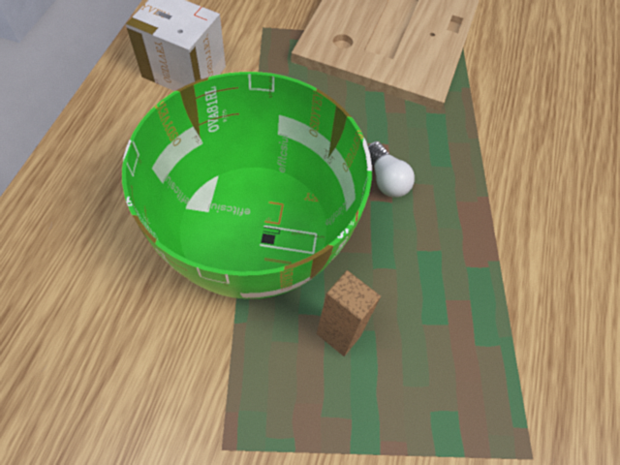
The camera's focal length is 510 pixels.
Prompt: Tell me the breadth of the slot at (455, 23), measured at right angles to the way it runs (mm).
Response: 12 mm

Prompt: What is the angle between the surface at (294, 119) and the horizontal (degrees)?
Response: 80°

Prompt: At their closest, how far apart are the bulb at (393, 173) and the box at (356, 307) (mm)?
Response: 113 mm

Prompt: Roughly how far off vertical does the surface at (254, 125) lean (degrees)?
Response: 13°

